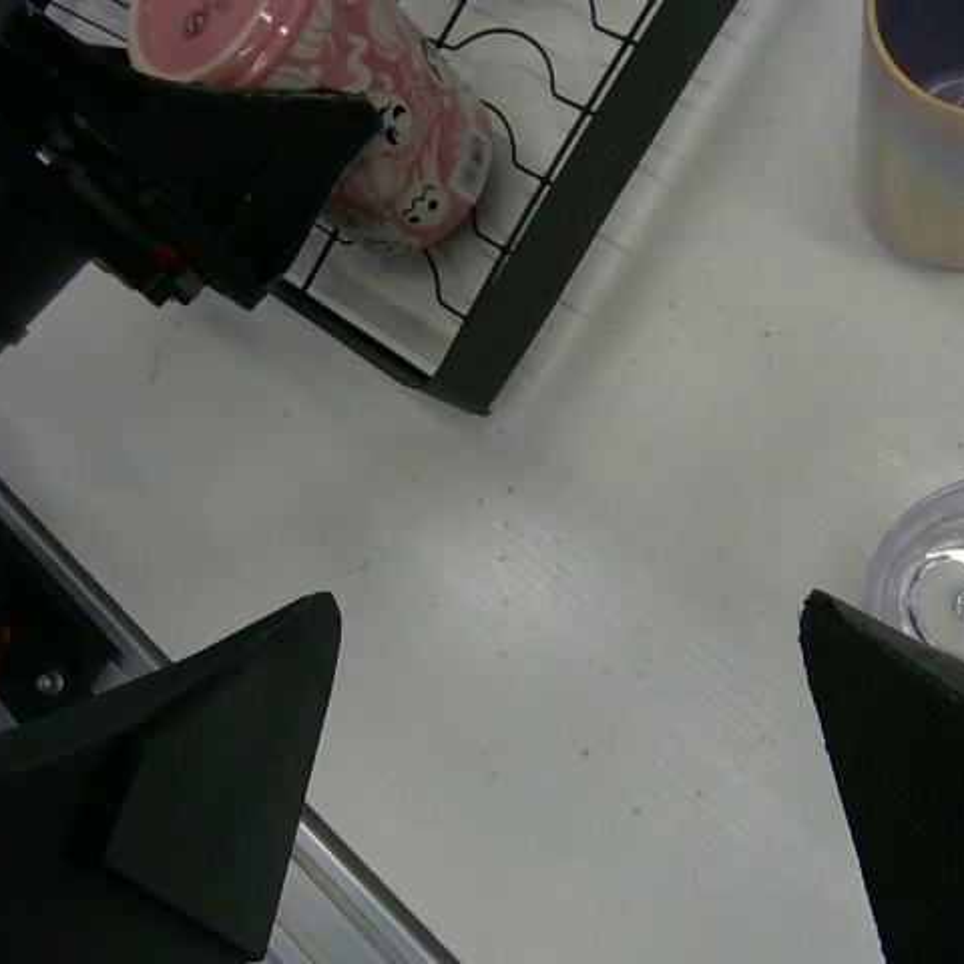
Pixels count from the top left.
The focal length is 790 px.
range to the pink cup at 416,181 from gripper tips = 22 cm
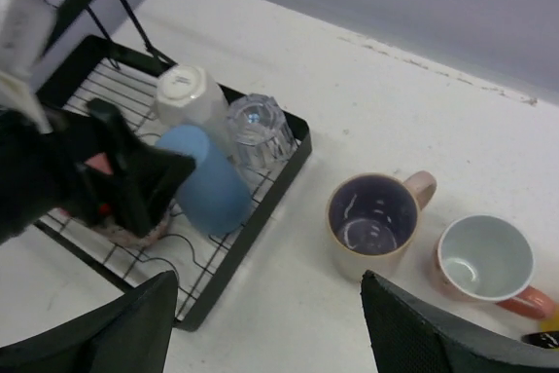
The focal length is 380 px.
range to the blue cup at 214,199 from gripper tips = 26 cm
